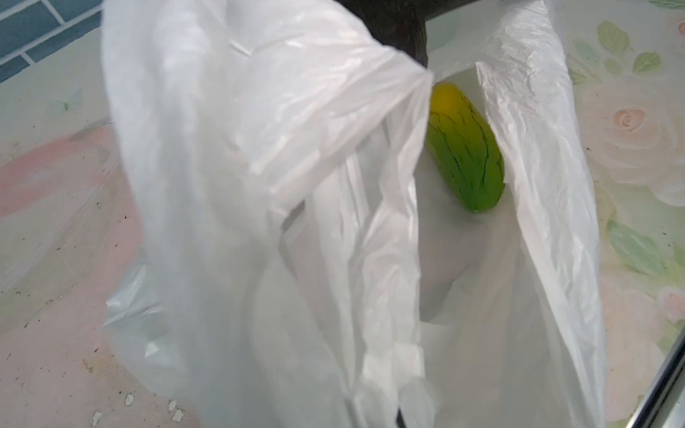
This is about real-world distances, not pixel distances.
[request] need distance the spot at (x=619, y=427) to the spot at (x=79, y=80)
[reply] 62.0 cm.
[request] The spot at (x=69, y=326) or the spot at (x=619, y=427): which one is nearer the camera?
[reply] The spot at (x=619, y=427).
[request] Would the spot at (x=65, y=205) be farther from the viewpoint than the spot at (x=676, y=352)?
[reply] Yes.
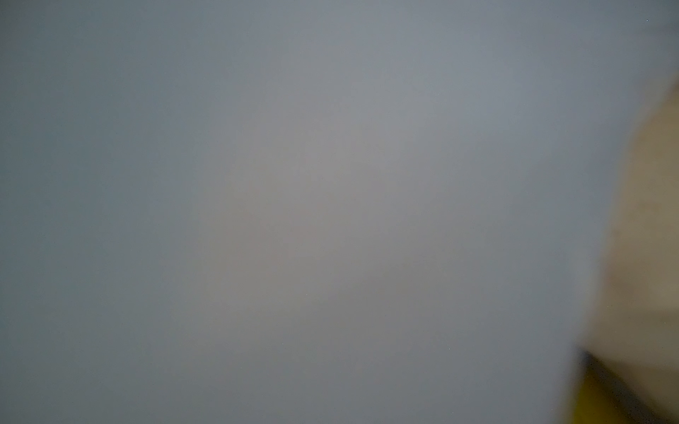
[request] need distance the spot at (x=192, y=389) to the spot at (x=514, y=385)
[reply] 5.8 cm.
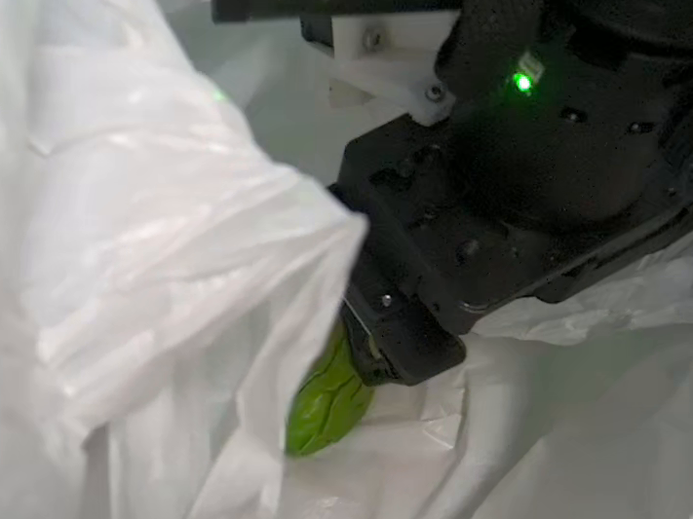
[request] need distance the spot at (x=370, y=432) to the spot at (x=555, y=61)
[reply] 17.8 cm.
